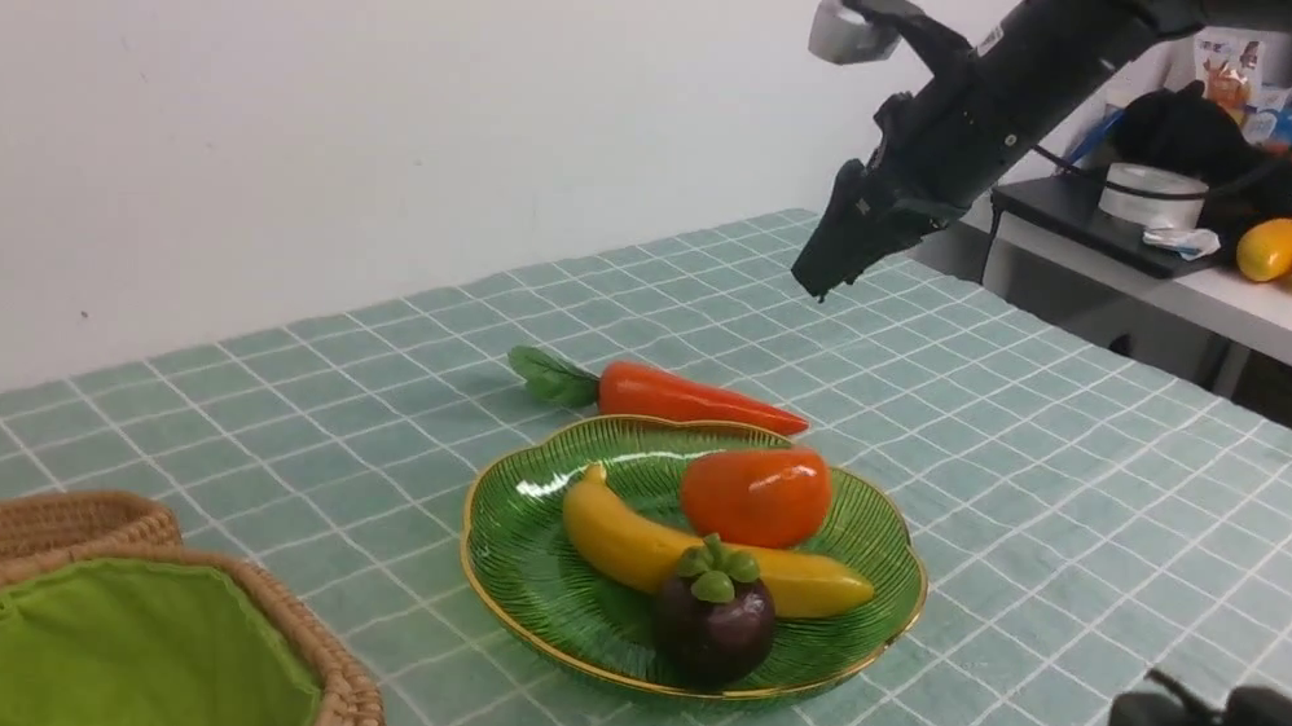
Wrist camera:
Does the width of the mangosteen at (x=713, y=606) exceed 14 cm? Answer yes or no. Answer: No.
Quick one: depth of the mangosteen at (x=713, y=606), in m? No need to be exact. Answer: I'd say 0.54 m.
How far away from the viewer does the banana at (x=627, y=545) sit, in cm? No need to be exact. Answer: Roughly 61 cm from the viewpoint.
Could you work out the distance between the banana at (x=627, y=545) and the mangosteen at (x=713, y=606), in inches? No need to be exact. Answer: They're about 3 in apart.
